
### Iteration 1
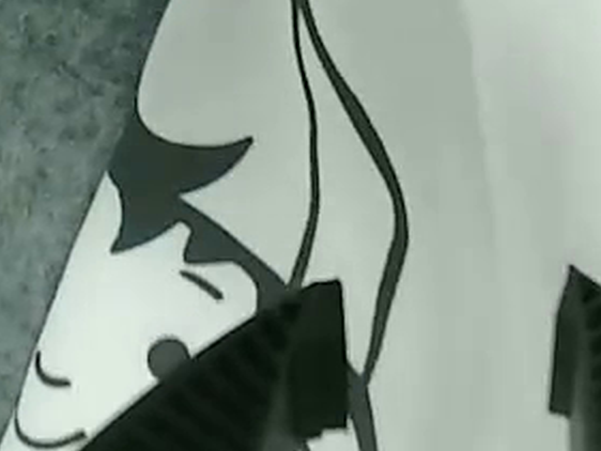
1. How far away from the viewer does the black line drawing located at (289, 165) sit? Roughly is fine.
18 centimeters

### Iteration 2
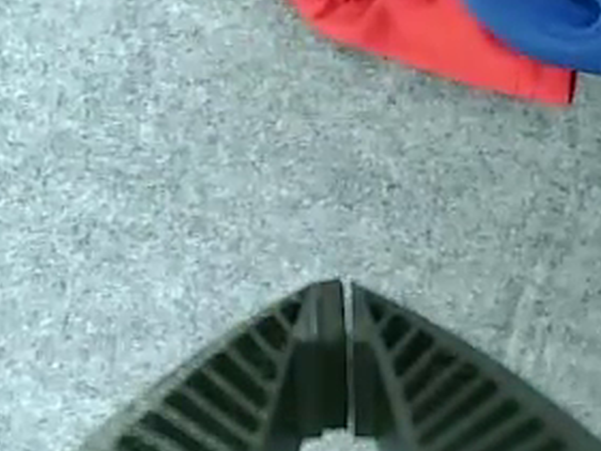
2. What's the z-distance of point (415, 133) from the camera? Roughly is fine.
31 centimeters
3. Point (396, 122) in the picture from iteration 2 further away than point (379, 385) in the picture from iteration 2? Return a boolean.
true
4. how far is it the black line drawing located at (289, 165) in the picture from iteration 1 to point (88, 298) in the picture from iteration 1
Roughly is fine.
5 centimeters
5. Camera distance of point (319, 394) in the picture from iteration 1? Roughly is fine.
13 centimeters
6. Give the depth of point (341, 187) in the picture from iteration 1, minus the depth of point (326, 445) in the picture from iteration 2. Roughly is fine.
-13 centimeters
